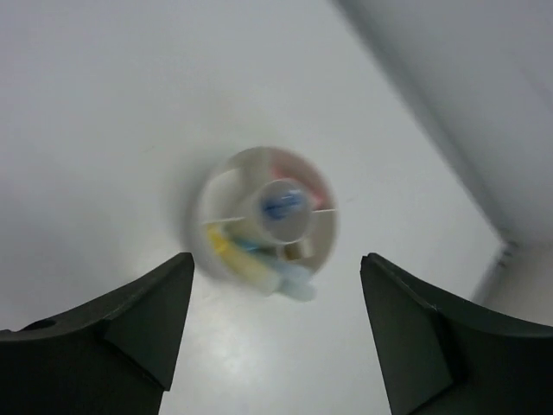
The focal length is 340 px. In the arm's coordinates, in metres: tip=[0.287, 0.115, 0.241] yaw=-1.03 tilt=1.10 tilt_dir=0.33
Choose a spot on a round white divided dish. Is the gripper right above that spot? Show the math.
Round white divided dish: at (265, 215)
Spot straight below the gripper: (189, 274)
Gap right in the picture: about 0.051 m
Gap up in the picture: about 0.050 m
Picture right, in the arm's axes = (cos(yaw), sin(yaw)) = (cos(-1.03), sin(-1.03)) = (0.515, -0.857)
Picture up, in the arm's axes = (-sin(yaw), cos(yaw)) = (0.857, 0.515)
Move = gap right * picture right + gap up * picture up = 0.051 * (0.515, -0.857) + 0.050 * (0.857, 0.515) = (0.069, -0.018) m
Target = tip + move = (0.287, 0.115) + (0.069, -0.018) = (0.356, 0.097) m
Distance to move = sqrt(0.069^2 + (-0.018)^2) = 0.071 m
Lined up (within 0.02 m)? 0.071 >= 0.02, so no
